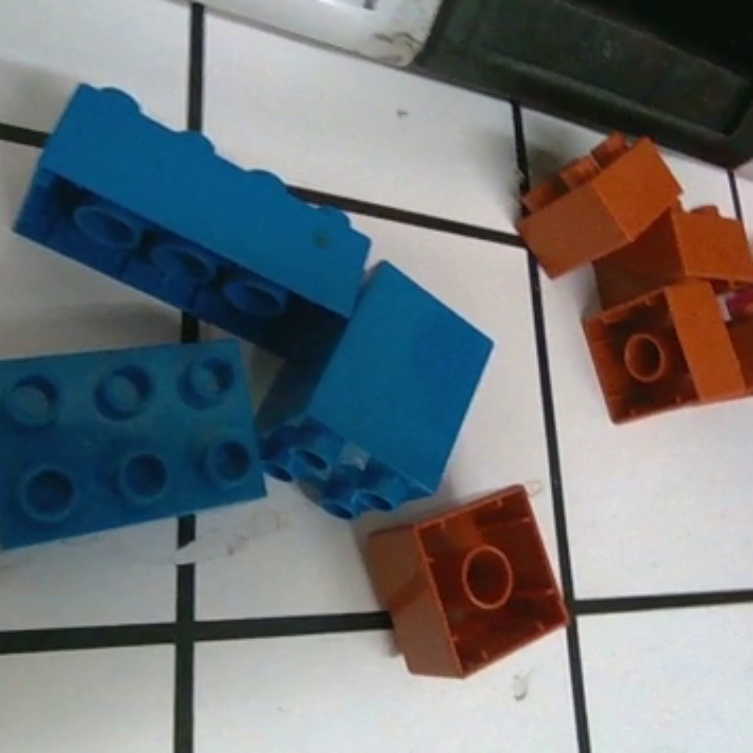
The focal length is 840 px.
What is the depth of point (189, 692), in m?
0.161
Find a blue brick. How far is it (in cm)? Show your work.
Position in the image: (94, 442)
Edges: (100, 354), (128, 523)
Apparent size = √((128 − 100)² + (523 − 354)²) = 171 px
Physical size ≈ 3.0 cm
Distance from the camera = focal length × physical size / apparent size = 840 × 3.0 / 171 = 14.7 cm
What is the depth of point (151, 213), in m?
0.150
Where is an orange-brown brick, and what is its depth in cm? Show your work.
Position in the image: (660, 346)
Edges: (596, 373), (728, 334)
Apparent size = √((728 − 596)² + (373 − 334)²) = 138 px
Physical size ≈ 3.7 cm
Distance from the camera = focal length × physical size / apparent size = 840 × 3.7 / 138 = 22.5 cm
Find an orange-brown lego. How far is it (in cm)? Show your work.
Position in the image: (467, 586)
Edges: (392, 614), (548, 561)
Apparent size = √((548 − 392)² + (614 − 561)²) = 165 px
Physical size ≈ 3.6 cm
Distance from the camera = focal length × physical size / apparent size = 840 × 3.6 / 165 = 18.3 cm
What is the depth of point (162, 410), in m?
0.153
